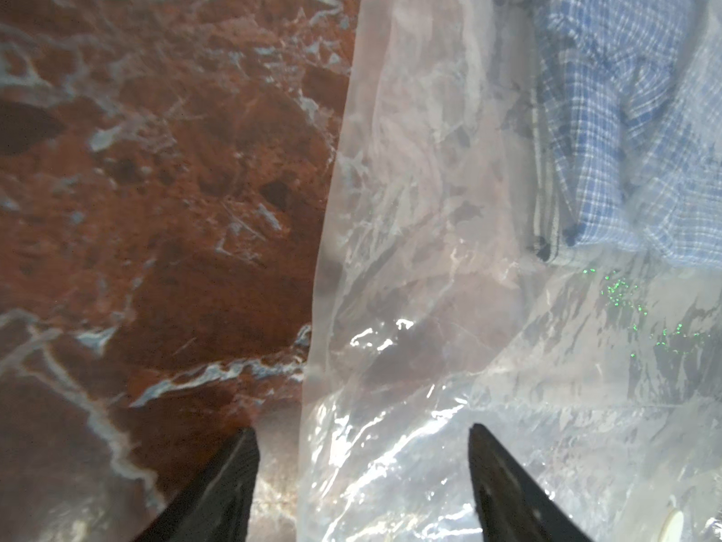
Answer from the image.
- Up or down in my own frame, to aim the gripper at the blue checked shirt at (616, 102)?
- Up
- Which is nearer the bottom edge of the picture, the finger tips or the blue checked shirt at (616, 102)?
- The finger tips
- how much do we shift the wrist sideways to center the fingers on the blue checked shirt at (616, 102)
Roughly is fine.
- Right: 11 centimeters
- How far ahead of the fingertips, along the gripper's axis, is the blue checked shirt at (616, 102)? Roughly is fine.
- About 9 centimeters
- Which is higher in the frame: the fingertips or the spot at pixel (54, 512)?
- The fingertips
